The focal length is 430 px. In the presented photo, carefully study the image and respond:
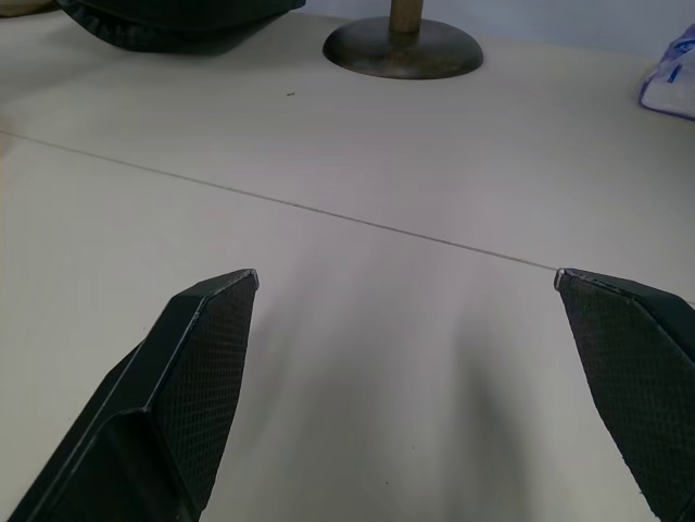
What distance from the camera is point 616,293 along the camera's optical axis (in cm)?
8.0

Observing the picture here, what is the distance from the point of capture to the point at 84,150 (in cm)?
27.0

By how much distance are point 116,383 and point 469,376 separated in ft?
0.413

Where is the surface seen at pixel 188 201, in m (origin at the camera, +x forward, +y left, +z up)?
(0.234, 0.084, 0.032)

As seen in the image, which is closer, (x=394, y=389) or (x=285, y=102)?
(x=394, y=389)

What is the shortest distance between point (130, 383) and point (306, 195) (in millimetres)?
185

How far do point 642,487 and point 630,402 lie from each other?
0.046 feet

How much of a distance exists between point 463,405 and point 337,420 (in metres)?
0.044

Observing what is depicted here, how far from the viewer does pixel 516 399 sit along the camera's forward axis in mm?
149

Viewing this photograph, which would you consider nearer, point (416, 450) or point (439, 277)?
point (416, 450)

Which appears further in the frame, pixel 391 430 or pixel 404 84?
pixel 404 84

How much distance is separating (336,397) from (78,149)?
0.238 meters

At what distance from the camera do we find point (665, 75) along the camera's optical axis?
32.8cm

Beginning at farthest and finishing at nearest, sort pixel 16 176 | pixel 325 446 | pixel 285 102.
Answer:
pixel 285 102 → pixel 16 176 → pixel 325 446

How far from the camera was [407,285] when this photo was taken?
192 mm

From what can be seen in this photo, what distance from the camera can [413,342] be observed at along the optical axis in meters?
0.168

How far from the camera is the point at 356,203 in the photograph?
0.234 m

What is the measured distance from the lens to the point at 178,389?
63 mm

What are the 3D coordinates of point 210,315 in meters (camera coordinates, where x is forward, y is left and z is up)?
(0.075, 0.023, -0.010)

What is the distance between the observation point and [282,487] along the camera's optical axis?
124 mm

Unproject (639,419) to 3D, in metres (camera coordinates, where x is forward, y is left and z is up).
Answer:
(0.073, -0.051, -0.027)

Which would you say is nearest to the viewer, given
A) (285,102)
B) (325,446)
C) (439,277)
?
(325,446)
